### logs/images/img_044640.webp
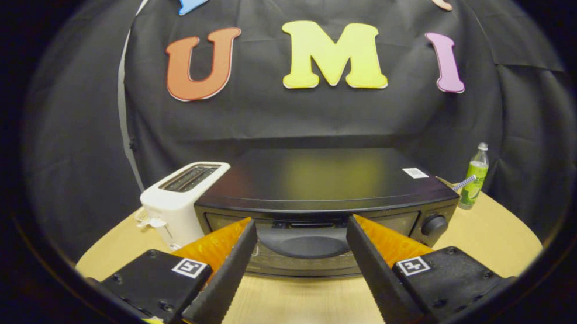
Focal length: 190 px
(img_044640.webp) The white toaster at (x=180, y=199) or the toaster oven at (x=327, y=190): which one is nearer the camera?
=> toaster oven
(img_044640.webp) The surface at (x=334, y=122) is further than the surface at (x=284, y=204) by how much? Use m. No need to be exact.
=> 0.36
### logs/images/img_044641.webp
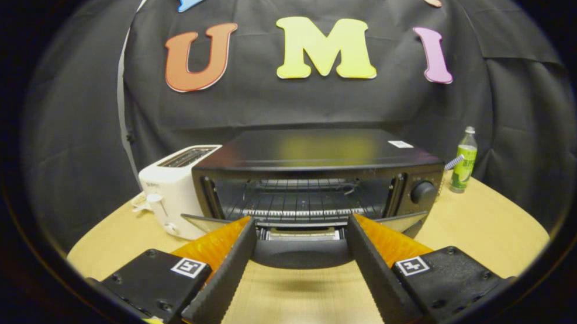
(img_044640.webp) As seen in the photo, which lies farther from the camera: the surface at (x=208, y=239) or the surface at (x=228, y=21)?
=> surface at (x=228, y=21)
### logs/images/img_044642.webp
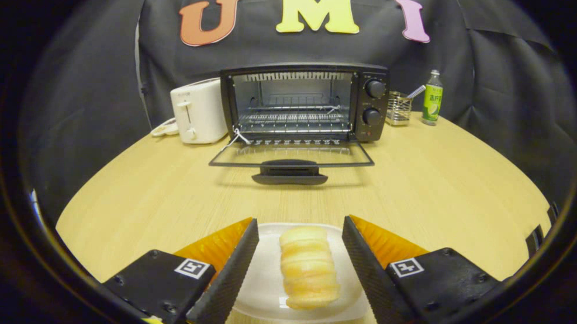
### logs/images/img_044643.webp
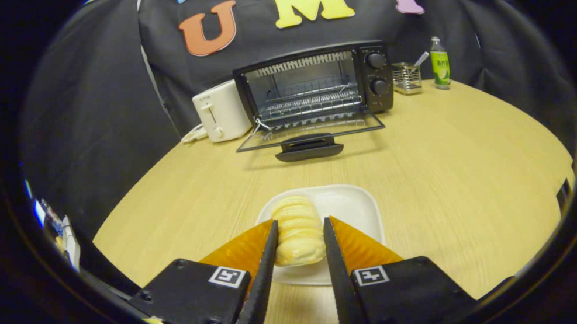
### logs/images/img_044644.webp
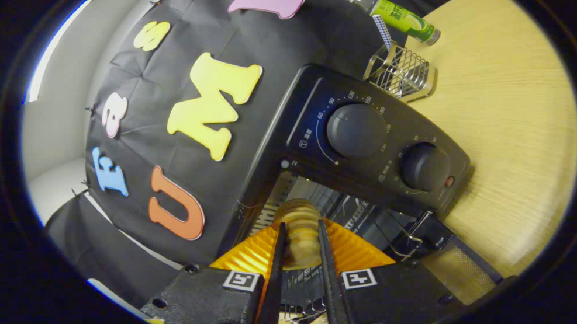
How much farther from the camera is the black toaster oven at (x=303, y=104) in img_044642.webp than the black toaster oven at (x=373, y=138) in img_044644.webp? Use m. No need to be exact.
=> 0.44
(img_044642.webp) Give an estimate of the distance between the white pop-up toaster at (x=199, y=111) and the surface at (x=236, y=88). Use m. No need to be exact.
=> 0.11
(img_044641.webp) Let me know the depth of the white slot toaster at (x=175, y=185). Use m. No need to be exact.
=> 0.26
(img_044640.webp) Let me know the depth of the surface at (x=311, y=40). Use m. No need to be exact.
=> 0.52
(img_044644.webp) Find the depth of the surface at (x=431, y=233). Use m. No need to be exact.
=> 0.12
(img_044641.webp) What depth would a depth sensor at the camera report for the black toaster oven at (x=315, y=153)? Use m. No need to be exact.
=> 0.25
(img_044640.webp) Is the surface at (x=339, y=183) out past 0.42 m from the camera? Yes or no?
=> No.
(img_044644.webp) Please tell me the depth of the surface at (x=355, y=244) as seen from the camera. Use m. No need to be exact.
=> 0.10
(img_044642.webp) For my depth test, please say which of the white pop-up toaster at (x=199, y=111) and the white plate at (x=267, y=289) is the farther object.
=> white pop-up toaster
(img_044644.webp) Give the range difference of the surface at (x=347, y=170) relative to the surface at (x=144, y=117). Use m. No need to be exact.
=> -0.56
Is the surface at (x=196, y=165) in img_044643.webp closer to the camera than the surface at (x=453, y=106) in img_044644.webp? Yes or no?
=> No.
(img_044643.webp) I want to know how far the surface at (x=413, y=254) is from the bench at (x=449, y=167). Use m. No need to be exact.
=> 0.16
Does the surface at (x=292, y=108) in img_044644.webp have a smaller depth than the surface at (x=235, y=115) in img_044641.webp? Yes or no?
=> Yes.
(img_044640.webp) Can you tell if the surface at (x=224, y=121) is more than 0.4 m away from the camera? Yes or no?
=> Yes.
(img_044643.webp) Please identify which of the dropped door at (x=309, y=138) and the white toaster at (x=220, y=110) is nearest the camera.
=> dropped door
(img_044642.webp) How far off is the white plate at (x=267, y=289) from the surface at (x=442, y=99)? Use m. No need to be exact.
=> 1.09
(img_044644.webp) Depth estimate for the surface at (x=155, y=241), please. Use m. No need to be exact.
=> 0.71
